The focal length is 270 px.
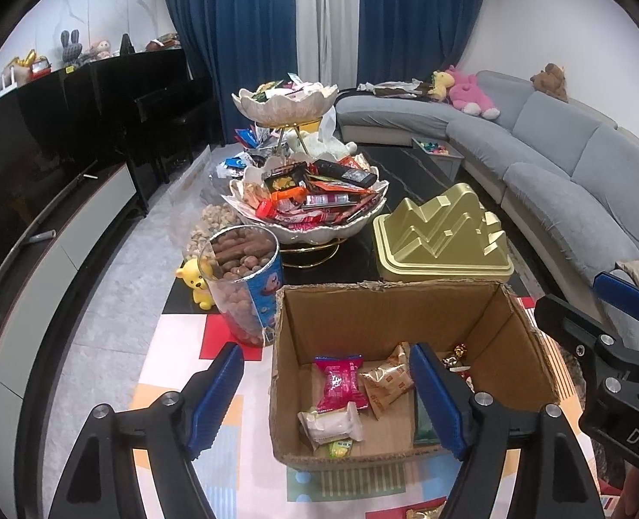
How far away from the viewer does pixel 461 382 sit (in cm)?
7.9

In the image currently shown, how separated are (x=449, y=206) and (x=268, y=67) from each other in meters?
2.34

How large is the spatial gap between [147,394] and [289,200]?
1.230 ft

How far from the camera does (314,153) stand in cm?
65.2

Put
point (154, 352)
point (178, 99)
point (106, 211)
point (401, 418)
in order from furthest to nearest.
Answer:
point (178, 99) → point (106, 211) → point (154, 352) → point (401, 418)

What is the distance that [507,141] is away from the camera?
1.17m

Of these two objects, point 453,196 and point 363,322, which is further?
point 453,196

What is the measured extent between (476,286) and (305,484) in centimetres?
28.7

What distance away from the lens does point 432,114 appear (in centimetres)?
151.5

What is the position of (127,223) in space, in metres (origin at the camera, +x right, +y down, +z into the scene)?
(-1.218, -0.248, 1.357)

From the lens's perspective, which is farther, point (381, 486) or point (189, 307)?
point (189, 307)

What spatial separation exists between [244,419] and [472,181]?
1798 millimetres

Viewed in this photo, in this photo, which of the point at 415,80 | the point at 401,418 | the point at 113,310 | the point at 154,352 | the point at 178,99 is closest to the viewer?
the point at 401,418

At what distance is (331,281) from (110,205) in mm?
1346

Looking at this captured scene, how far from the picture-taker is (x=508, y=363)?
0.697ft

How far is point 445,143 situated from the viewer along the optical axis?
156.9 cm

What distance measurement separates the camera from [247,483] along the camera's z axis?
0.22m

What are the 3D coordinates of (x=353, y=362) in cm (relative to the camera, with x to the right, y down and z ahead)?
(4.1, 12.2, 29.8)

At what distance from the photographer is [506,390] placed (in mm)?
208

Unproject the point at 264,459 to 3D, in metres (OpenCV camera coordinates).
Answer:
(-0.067, 0.231, 0.240)

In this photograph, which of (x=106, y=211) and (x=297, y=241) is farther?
(x=106, y=211)

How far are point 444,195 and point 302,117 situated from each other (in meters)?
0.27

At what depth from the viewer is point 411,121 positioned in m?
1.53
